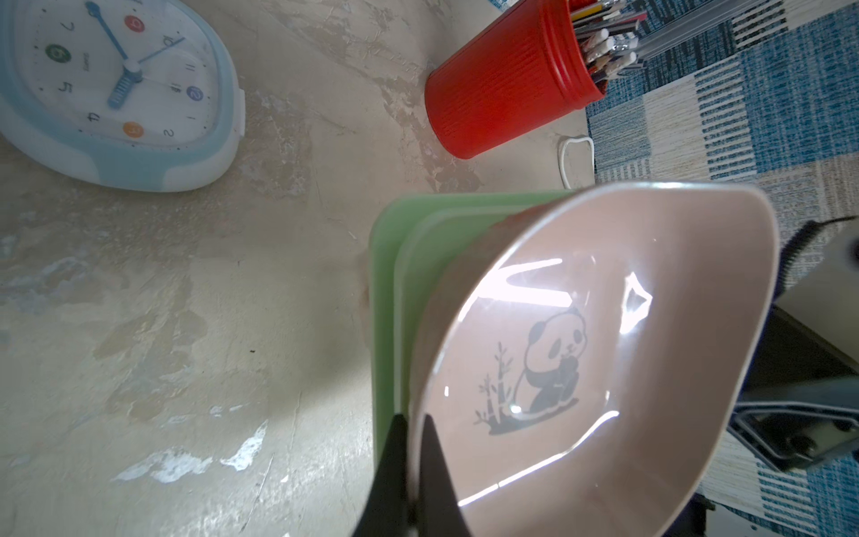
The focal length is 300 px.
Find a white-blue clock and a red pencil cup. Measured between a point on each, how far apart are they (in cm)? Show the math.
White-blue clock: at (123, 97), depth: about 14.8 cm
Red pencil cup: at (514, 81), depth: about 27.5 cm
Difference in the image plane: about 24.7 cm
Depth difference = 27.5 - 14.8 = 12.7 cm
Straight-line distance = sqrt(difference in the image plane^2 + depth difference^2) = sqrt(24.7^2 + 12.7^2) = 27.8 cm
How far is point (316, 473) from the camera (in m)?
0.215
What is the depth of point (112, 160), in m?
0.142
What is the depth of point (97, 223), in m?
0.159
